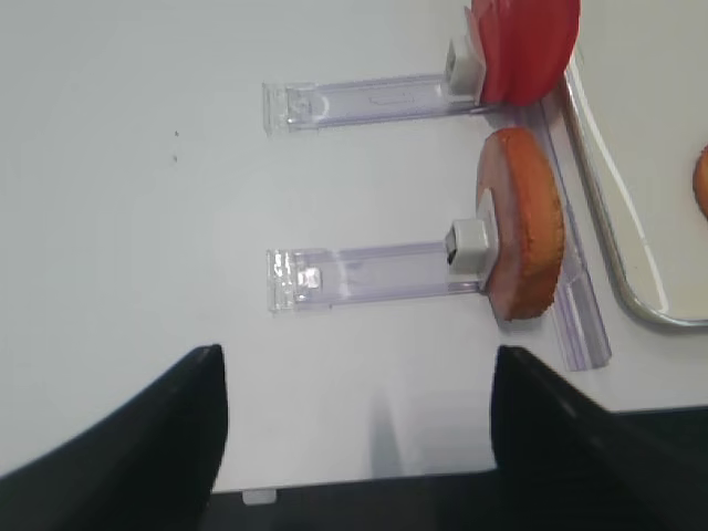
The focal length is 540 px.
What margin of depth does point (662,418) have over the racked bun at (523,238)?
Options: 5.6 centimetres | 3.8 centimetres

5.6 centimetres

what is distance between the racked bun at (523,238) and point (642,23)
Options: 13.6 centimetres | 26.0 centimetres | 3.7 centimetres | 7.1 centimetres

26.0 centimetres

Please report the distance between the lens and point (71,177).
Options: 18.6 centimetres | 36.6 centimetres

36.6 centimetres

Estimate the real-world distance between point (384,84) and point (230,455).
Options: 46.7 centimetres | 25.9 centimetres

25.9 centimetres

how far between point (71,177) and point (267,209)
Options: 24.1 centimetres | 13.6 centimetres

13.6 centimetres

